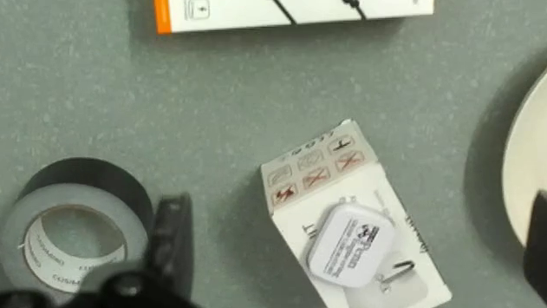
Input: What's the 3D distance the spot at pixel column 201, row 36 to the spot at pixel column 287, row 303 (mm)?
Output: 257 mm
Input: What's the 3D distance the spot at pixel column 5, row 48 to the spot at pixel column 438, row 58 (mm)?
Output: 339 mm
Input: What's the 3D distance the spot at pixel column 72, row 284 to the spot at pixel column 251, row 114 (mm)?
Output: 222 mm
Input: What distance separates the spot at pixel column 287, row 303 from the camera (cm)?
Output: 58.7 cm
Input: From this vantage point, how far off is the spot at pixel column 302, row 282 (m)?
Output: 0.581 m
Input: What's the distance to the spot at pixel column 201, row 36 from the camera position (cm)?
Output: 48.9 cm
